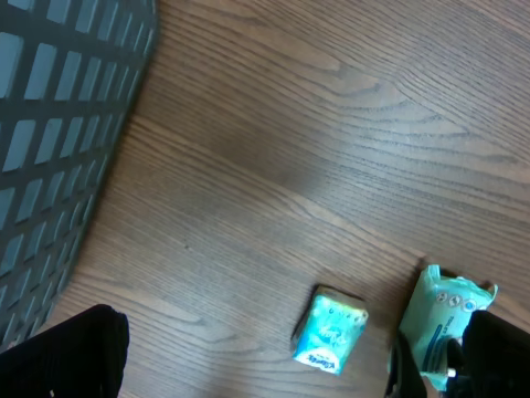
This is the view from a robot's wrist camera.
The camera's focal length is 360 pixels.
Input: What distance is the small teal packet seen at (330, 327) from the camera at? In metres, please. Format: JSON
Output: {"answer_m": 0.338}
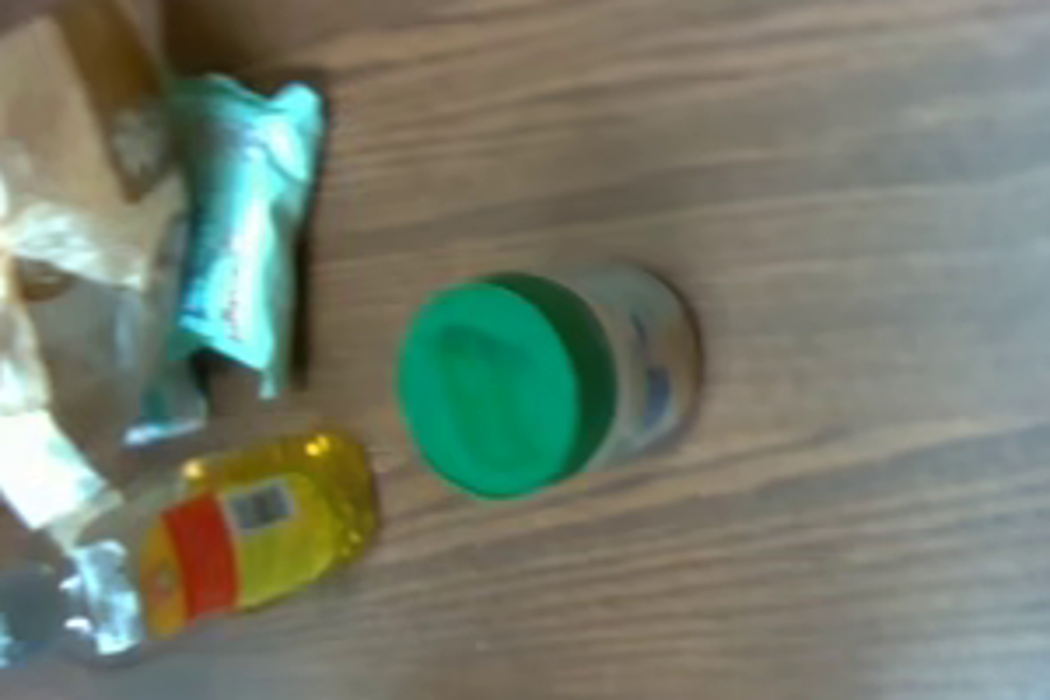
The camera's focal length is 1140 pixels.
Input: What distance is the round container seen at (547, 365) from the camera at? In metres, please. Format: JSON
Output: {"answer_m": 0.322}
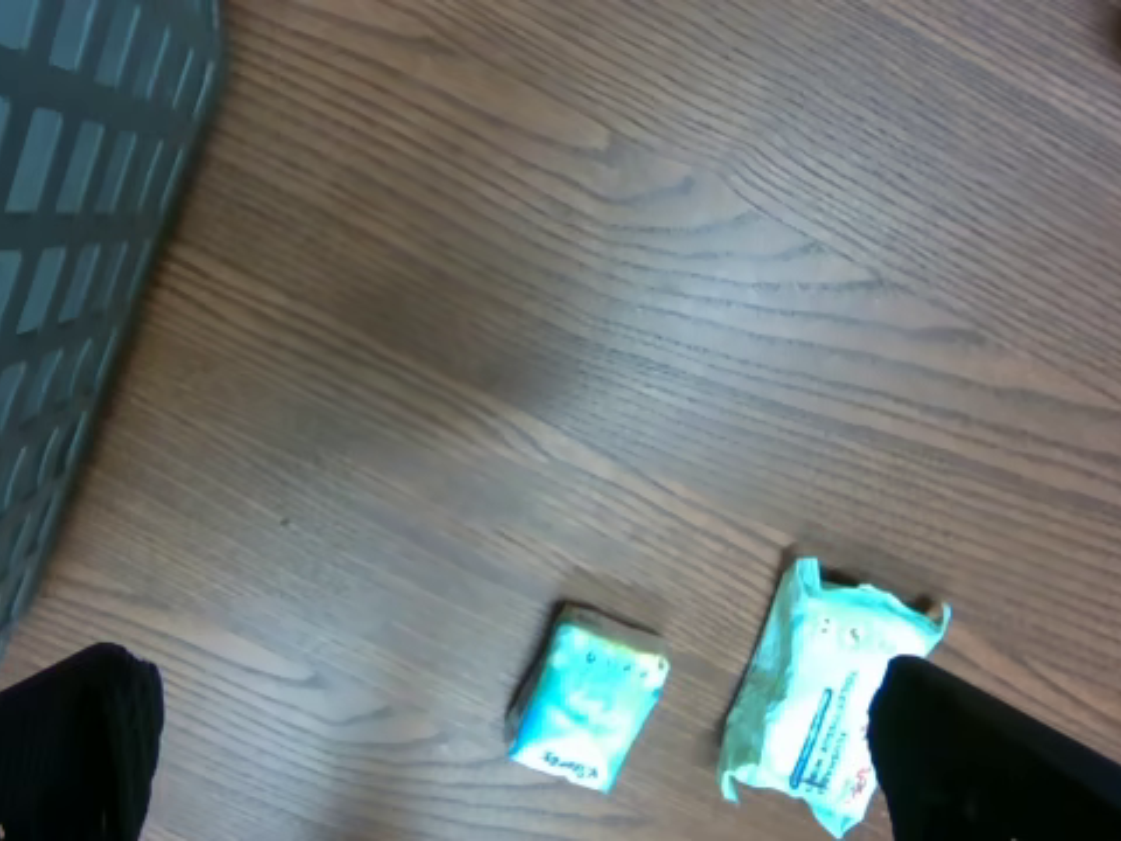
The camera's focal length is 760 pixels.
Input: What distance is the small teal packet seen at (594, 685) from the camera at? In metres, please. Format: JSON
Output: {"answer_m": 0.337}
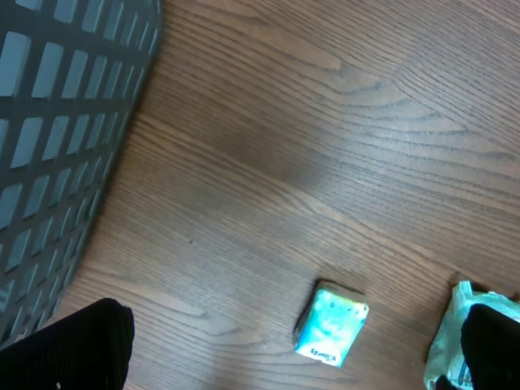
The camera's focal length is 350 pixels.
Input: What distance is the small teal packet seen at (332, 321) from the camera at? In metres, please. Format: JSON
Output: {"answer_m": 0.338}
